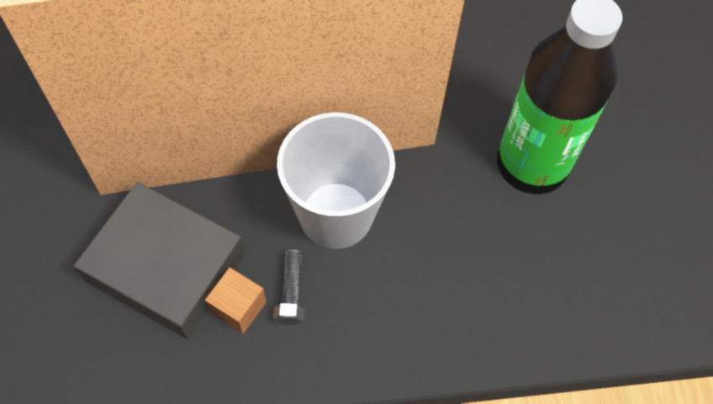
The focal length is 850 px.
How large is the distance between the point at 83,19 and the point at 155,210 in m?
0.174

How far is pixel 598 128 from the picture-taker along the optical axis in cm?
67.8

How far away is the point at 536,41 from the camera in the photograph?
71.4cm

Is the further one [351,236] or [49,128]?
[49,128]

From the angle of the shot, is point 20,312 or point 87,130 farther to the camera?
point 20,312

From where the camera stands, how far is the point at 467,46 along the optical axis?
2.331 ft

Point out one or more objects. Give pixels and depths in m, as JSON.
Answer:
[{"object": "box", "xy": [160, 258], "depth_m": 0.587}, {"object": "cup", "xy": [335, 176], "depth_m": 0.638}, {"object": "bolt", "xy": [290, 291], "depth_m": 0.597}, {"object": "cube", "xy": [235, 300], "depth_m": 0.578}]

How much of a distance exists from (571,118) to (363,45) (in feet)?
0.470

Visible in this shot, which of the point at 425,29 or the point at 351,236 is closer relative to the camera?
the point at 425,29

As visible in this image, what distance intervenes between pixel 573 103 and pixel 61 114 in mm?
326

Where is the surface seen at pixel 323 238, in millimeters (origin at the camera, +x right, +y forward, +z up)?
(-24, 606, -26)

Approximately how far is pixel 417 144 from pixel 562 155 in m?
0.119

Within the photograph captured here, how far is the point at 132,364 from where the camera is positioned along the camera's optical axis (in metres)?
0.586

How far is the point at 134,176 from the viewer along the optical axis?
0.627m

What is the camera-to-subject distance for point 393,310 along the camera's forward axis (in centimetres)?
60.7

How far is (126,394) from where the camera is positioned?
0.577m

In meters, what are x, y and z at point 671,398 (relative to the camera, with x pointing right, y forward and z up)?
(0.552, 1.485, -0.344)

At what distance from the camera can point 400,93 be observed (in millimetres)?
593
